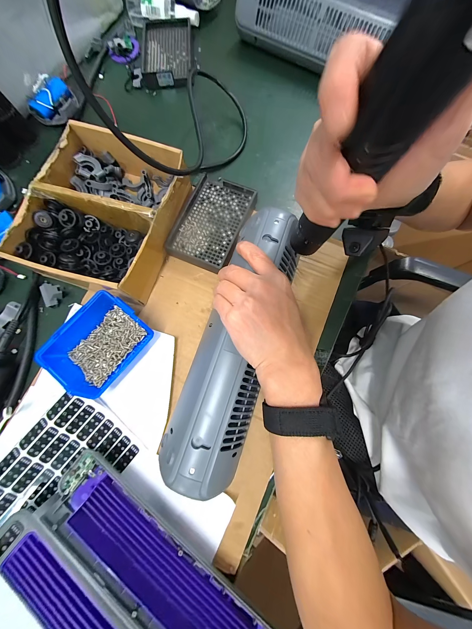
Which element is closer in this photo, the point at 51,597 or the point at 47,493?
the point at 51,597

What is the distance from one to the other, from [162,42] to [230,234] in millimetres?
423

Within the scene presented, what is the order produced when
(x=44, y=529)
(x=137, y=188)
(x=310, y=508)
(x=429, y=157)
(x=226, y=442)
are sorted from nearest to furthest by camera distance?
(x=429, y=157)
(x=310, y=508)
(x=226, y=442)
(x=44, y=529)
(x=137, y=188)

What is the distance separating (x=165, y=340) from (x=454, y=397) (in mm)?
299

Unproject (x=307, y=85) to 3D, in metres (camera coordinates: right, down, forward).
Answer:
(0.131, -0.419, 0.392)

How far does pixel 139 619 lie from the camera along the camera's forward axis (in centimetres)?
20.9

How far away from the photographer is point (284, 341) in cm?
18.7

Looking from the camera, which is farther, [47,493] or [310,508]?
[47,493]

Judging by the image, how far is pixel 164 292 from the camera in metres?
0.310

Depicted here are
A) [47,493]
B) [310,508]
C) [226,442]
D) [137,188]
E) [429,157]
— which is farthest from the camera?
[137,188]

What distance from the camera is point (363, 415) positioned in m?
0.307

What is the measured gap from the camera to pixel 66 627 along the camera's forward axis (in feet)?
0.665

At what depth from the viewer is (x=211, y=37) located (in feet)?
1.424

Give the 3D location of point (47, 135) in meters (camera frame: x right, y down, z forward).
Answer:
(-0.331, -0.314, 0.376)

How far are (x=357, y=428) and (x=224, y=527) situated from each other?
0.702 ft

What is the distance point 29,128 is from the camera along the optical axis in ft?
1.195

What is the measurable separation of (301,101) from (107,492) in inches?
25.95

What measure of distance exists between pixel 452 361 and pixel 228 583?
0.309 m

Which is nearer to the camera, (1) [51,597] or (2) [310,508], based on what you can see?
(2) [310,508]

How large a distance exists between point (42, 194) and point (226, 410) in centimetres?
34.6

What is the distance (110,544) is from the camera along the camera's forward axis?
22.7 cm

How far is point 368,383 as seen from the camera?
32.5cm

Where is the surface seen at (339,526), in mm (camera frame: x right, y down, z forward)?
(76, 156, 158)
